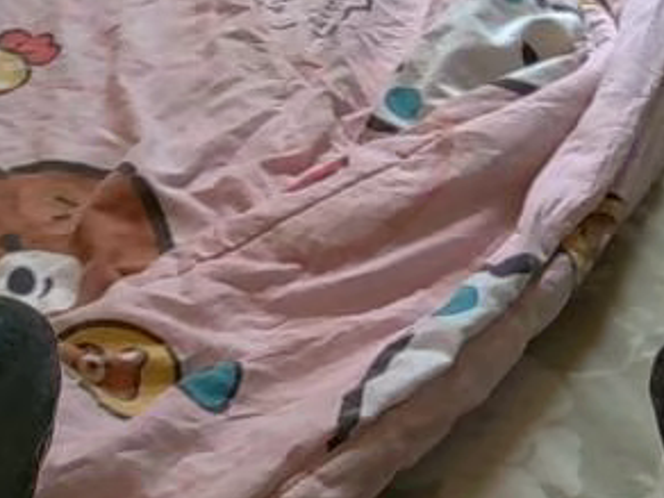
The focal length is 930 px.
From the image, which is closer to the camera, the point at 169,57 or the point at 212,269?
the point at 212,269

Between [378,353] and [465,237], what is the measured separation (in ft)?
0.363

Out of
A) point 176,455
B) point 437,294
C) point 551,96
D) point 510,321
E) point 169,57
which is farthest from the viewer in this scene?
point 169,57

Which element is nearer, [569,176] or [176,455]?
[176,455]

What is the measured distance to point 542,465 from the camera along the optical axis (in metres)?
0.454

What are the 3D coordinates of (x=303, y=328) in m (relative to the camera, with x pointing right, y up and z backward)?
(-0.015, -0.041, -0.462)

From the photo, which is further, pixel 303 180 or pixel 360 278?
pixel 303 180

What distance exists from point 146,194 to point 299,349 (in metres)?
0.178

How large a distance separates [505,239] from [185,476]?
0.706 feet

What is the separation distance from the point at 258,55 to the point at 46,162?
0.606ft

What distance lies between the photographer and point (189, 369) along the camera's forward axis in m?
0.434

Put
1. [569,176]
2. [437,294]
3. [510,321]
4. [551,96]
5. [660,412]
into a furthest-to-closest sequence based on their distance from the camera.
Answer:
[551,96]
[569,176]
[437,294]
[510,321]
[660,412]

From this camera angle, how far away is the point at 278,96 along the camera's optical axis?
0.653 metres

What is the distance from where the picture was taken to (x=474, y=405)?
1.447ft

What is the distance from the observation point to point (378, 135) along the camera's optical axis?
0.612 metres

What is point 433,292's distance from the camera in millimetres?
490

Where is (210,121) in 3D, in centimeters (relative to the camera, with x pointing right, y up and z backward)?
(-8.5, 8.6, -62.6)

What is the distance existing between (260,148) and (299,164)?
3.1 centimetres

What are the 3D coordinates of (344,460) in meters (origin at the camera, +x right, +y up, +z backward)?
(0.005, -0.089, -0.379)

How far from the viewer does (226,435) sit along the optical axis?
397 millimetres

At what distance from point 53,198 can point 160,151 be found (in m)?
0.077

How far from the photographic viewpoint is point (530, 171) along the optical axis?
551 mm

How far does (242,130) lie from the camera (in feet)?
2.039
